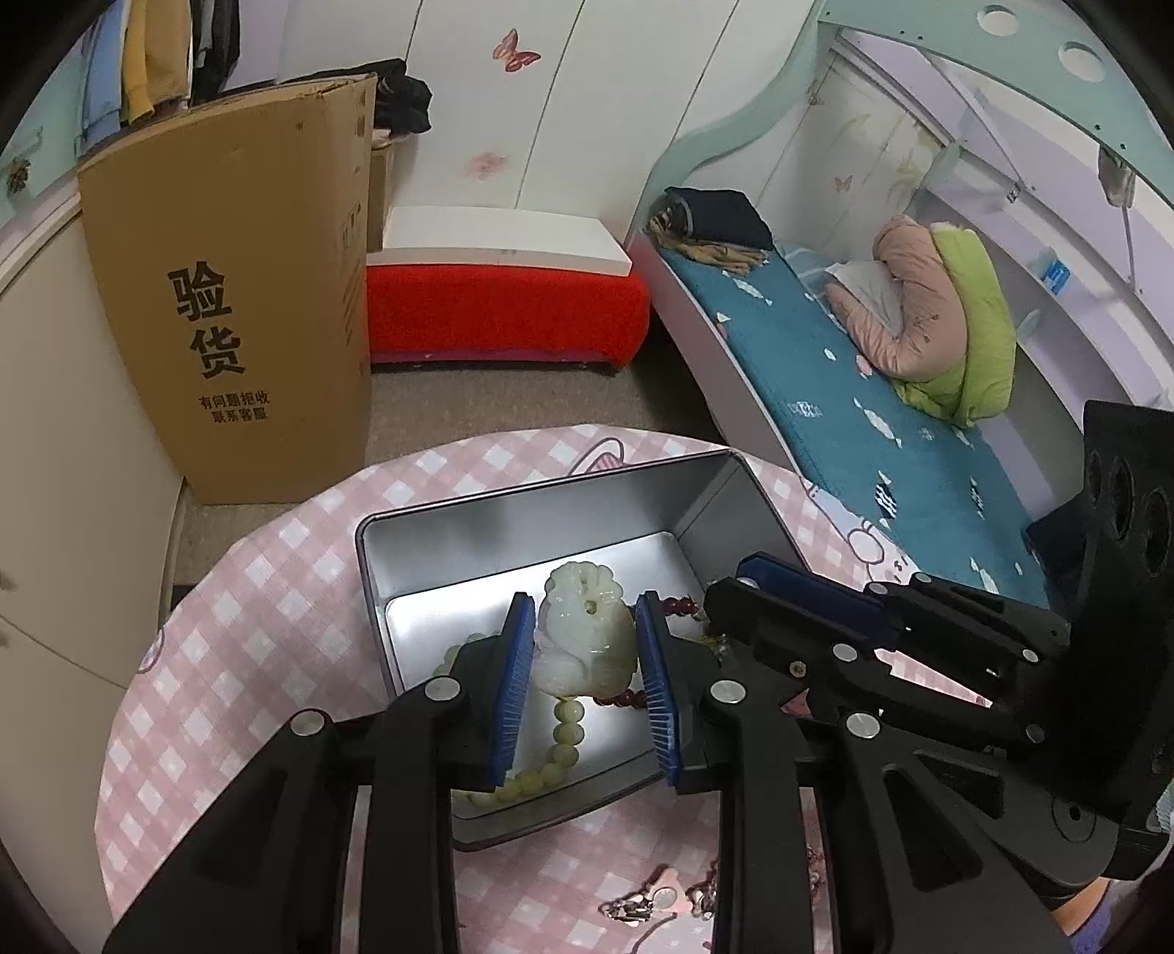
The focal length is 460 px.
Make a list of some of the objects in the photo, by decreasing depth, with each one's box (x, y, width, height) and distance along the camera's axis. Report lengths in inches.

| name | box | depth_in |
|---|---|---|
| folded black clothing | [663, 187, 110, 63] | 43.2 |
| red cloth | [367, 264, 283, 104] | 39.4 |
| white board | [368, 205, 263, 72] | 36.9 |
| bed | [660, 247, 388, 359] | 35.6 |
| gray metal tray | [356, 451, 446, 399] | 6.6 |

